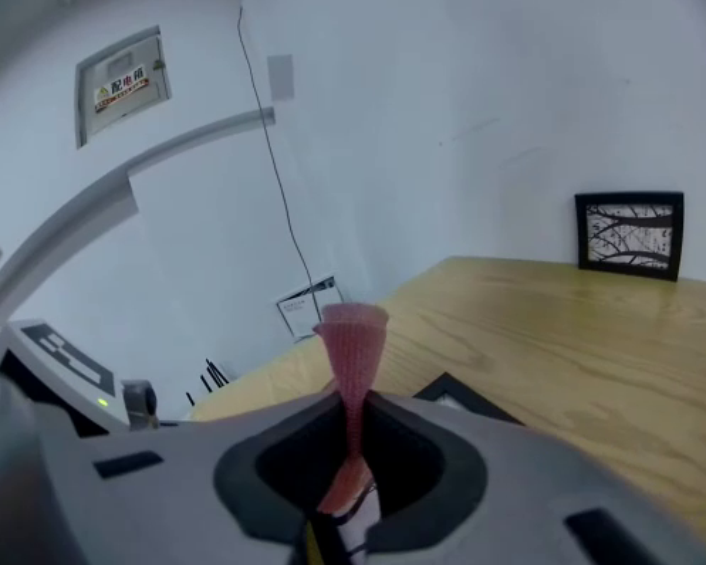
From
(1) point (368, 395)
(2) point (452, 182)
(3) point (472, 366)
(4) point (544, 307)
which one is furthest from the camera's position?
(2) point (452, 182)

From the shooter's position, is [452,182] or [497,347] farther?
[452,182]

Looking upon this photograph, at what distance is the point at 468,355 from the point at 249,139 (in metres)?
1.04

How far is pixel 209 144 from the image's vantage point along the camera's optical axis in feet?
2.28

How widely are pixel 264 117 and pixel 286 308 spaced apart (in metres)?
0.85

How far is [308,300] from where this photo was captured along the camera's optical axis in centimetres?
89.5

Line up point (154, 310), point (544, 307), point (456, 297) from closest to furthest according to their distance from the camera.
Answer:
point (544, 307)
point (456, 297)
point (154, 310)

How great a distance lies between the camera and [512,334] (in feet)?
0.64

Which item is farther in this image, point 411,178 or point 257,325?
point 257,325

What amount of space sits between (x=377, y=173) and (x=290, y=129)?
1.802ft

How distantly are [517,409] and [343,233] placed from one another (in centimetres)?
87.1

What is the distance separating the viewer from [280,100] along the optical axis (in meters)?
0.74

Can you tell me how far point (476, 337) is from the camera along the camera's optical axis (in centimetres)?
21.5

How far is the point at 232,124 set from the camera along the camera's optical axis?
708 mm

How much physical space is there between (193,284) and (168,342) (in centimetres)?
29.4

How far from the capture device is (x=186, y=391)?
789 mm

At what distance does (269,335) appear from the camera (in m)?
0.91

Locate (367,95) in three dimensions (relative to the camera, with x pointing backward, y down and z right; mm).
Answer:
(-439, -467, 35)

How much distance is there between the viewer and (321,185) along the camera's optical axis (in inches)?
34.59

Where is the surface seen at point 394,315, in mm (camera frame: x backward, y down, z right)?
(-331, 52, 65)

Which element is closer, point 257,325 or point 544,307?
point 544,307

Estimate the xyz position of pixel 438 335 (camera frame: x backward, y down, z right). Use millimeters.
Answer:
(-246, 65, 104)

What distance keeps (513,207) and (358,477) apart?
0.41 meters
